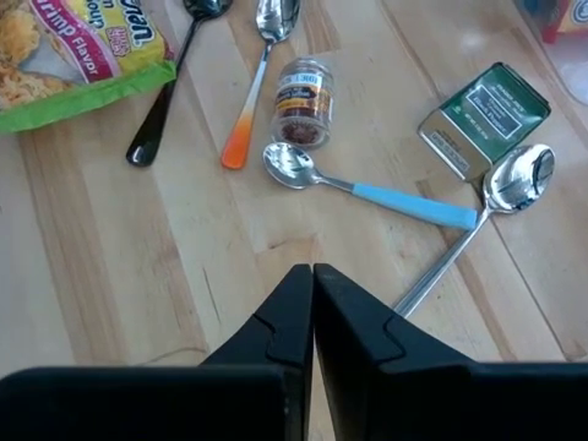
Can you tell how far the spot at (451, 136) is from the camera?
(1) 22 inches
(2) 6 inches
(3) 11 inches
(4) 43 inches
(3) 11 inches
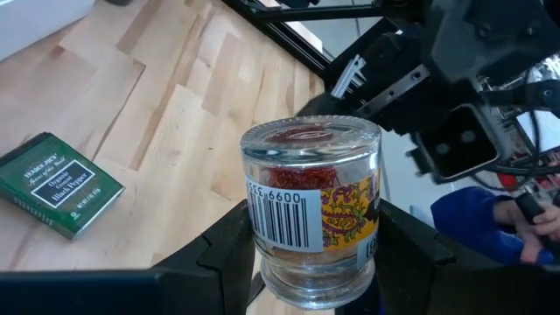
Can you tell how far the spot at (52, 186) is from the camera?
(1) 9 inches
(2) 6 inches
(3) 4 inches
(1) 9 inches
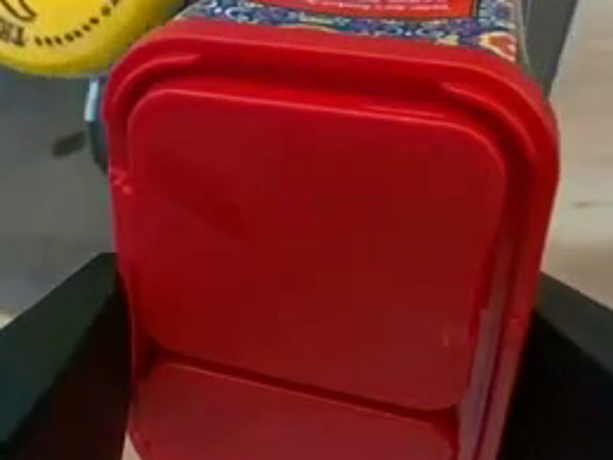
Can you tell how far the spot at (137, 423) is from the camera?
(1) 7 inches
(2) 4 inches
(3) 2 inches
(2) 4 inches
